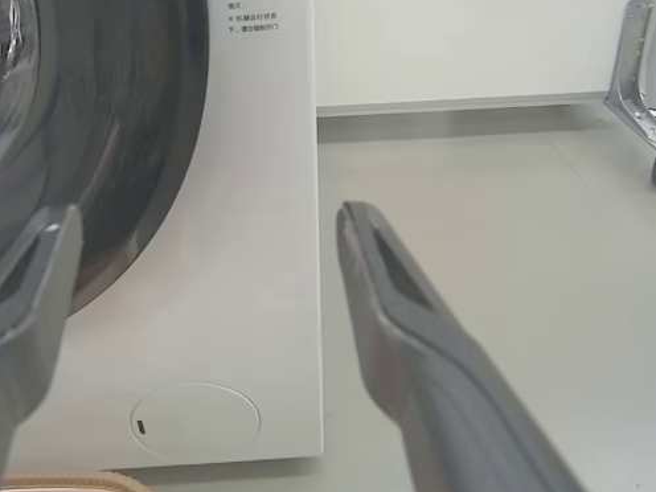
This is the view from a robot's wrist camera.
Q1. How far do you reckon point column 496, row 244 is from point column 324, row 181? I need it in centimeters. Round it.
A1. About 30 cm apart.

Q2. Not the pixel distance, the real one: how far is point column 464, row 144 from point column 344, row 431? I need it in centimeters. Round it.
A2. I'd say 65 cm.

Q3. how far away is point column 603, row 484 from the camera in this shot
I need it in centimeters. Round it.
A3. I'd estimate 63 cm.

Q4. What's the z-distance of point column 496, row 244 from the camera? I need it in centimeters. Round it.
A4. Close to 93 cm.

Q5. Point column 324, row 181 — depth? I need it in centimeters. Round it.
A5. Estimated at 109 cm.

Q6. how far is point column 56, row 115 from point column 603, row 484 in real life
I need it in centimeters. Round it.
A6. roughly 57 cm

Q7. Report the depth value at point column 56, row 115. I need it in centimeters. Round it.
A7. It's roughly 38 cm from the lens.

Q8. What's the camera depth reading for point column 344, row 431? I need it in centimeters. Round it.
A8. It's about 69 cm away.

